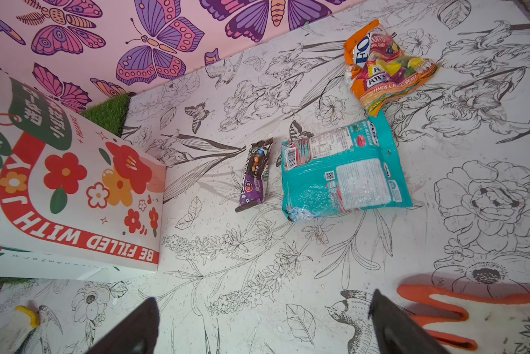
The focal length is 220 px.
fingers-to-orange packet at 384,63 vertical offset, gripper frame = up 0.100 m
lateral correction for the orange packet at 384,63 = right
offset from gripper axis to the orange glove = right 0.211 m, down 0.112 m
the teal packet at 341,175 left/right of gripper = right
fingertips to the brown bar wrapper = 0.269 m
